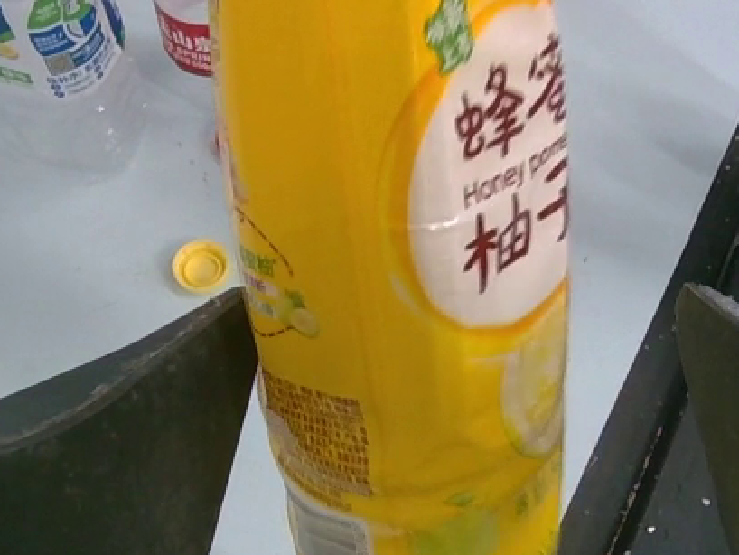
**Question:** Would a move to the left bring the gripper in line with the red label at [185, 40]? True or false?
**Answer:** true

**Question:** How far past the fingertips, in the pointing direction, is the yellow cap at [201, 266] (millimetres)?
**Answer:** 156

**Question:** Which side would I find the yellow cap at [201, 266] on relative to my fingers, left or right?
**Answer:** left

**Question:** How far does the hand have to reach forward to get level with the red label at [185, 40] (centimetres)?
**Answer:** 25.1

